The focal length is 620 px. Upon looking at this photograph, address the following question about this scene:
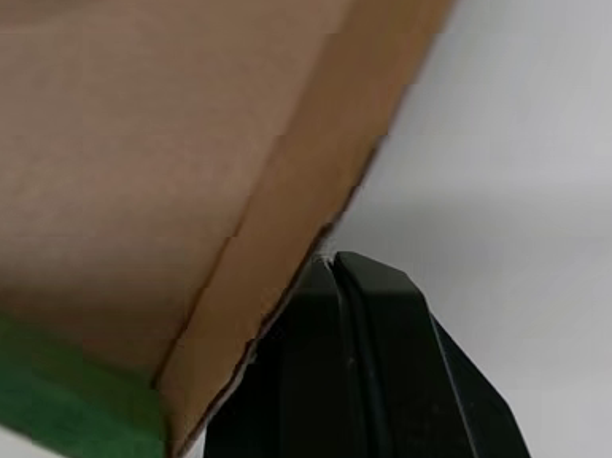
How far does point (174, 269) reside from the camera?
11.5 cm

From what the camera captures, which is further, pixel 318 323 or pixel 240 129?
pixel 240 129

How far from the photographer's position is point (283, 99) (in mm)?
122

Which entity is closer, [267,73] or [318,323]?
[318,323]

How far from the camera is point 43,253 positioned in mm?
111

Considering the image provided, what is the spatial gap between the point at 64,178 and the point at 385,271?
0.211 feet

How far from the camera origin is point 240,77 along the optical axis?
0.396 feet

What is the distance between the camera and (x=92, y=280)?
0.111 m

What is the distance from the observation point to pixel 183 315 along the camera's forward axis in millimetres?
113

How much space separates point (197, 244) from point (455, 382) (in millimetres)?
62

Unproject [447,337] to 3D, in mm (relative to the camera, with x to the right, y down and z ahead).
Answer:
(17, 13, 74)

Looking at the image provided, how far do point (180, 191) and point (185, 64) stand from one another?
0.97 inches

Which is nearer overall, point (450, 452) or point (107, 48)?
point (450, 452)

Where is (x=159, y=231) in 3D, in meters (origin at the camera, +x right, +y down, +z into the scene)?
(-0.027, 0.000, 0.116)

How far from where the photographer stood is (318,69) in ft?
0.408

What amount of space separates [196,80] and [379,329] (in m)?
0.070

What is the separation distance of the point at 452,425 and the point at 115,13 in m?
0.095

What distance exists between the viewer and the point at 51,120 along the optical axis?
0.114m

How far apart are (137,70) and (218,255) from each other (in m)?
0.038

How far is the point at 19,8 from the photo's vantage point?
0.113 metres

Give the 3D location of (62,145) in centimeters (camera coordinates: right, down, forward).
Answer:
(-4.5, -1.6, 11.4)
